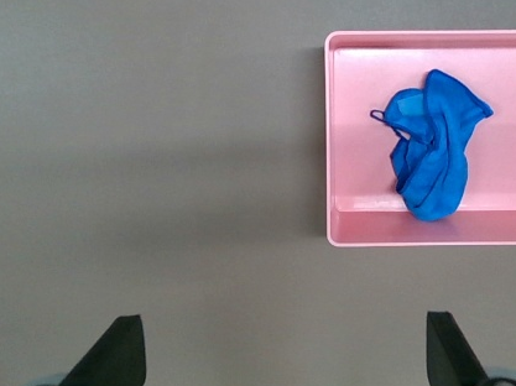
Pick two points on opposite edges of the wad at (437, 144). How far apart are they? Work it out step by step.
Physical size ≈ 14.5 cm
Edges: (395, 173), (490, 108)
Apparent size = √((490 − 395)² + (173 − 108)²) = 115 px
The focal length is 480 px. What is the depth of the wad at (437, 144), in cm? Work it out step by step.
Depth = focal length × physical size ÷ apparent size = 480 × 14.5 ÷ 115 = 60.5 cm
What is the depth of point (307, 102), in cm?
61.7
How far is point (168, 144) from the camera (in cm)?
63.3
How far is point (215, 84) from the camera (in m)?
0.617
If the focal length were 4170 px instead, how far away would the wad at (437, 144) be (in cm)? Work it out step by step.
Depth = focal length × physical size ÷ apparent size = 4170 × 14.5 ÷ 115 = 525.8 cm
